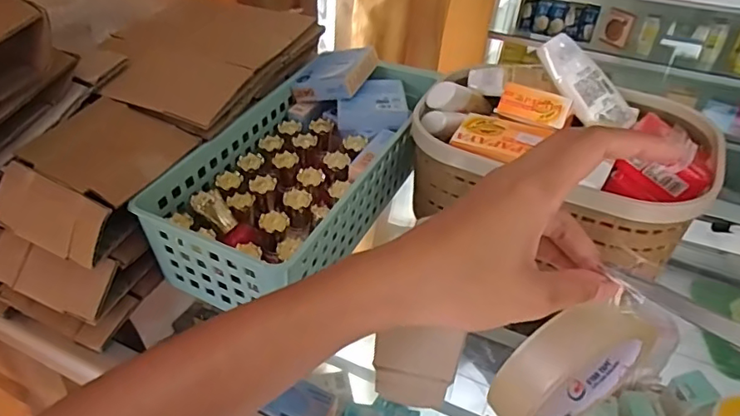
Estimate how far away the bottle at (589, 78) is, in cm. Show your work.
Endpoints: (550, 38), (628, 128)
Actual size ≈ 9.7 cm
Size in the image = sqrt((628 - 550)^2 + (128 - 38)^2) = 119 px
Focal length ≈ 540 px
Distance = focal length * actual size / size in the image = 540 * 9.7 / 119 = 44.0 cm
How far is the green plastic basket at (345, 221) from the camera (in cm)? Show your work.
Endpoints: (167, 280), (436, 73)
Actual size ≈ 29.6 cm
Size in the image = sqrt((436 - 167)^2 + (280 - 73)^2) = 339 px
Distance = focal length * actual size / size in the image = 540 * 29.6 / 339 = 47.2 cm
